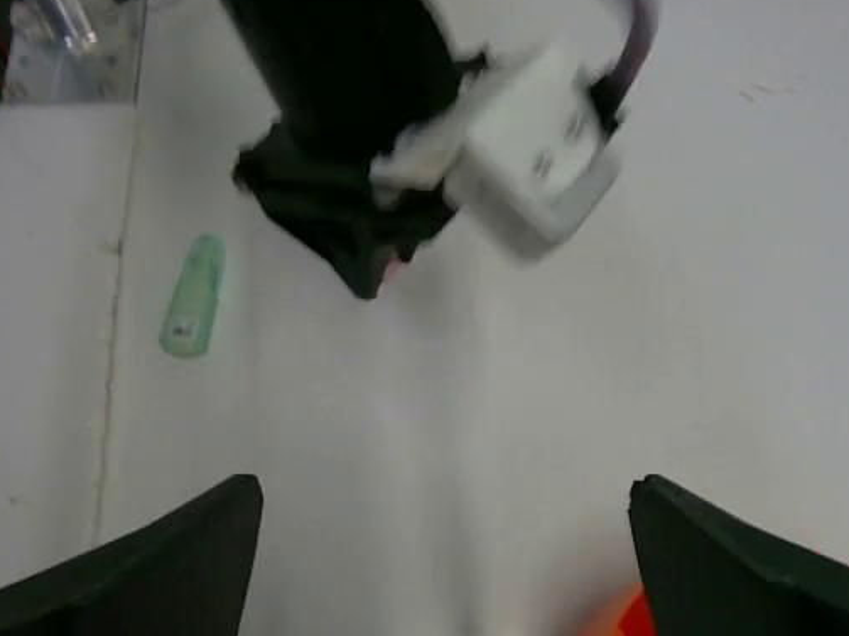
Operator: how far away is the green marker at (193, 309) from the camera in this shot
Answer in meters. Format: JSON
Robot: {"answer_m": 0.403}
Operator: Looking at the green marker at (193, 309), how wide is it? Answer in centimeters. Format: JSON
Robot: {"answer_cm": 2.7}
